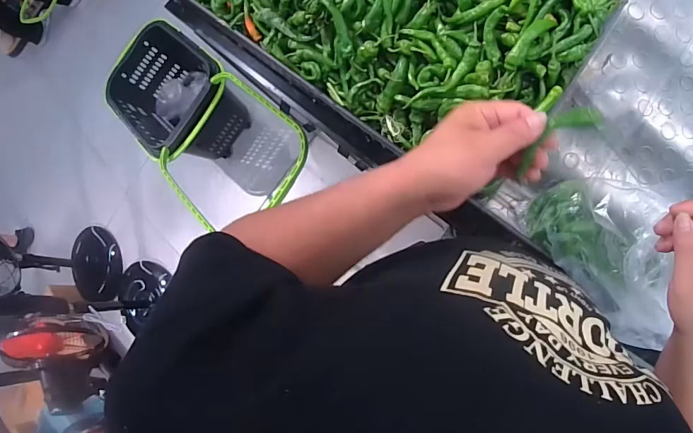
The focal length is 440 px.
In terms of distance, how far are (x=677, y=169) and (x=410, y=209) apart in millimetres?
380

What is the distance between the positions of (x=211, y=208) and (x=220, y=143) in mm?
276

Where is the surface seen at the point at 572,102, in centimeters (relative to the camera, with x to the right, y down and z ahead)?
(28.1, -13.9, 47.8)

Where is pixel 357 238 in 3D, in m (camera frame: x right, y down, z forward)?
(0.009, 0.018, 0.360)

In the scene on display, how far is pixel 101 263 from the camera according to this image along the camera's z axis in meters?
1.780

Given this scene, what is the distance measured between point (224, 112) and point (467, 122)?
1245 millimetres

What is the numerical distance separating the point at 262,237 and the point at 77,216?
1956mm

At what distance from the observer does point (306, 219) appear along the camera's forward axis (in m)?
0.375

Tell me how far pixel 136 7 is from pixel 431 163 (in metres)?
2.195

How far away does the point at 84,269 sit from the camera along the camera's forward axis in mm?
1801

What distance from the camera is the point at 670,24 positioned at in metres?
0.389

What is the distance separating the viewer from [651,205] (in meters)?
0.399

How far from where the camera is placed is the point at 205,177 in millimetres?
1657

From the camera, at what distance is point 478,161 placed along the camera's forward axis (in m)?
0.326

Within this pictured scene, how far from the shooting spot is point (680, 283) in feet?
0.946

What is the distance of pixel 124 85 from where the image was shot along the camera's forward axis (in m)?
1.449

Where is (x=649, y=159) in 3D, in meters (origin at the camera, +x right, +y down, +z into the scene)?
(0.386, -0.063, 0.460)
